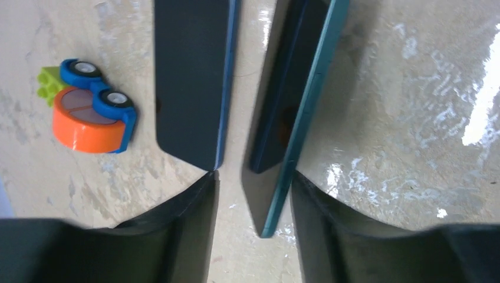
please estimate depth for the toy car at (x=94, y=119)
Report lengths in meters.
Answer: 0.215 m
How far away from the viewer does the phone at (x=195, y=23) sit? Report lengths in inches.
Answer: 6.9 in
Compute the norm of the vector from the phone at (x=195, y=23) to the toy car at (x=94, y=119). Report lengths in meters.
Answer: 0.120 m
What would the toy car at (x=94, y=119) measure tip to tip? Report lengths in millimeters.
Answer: 96 mm
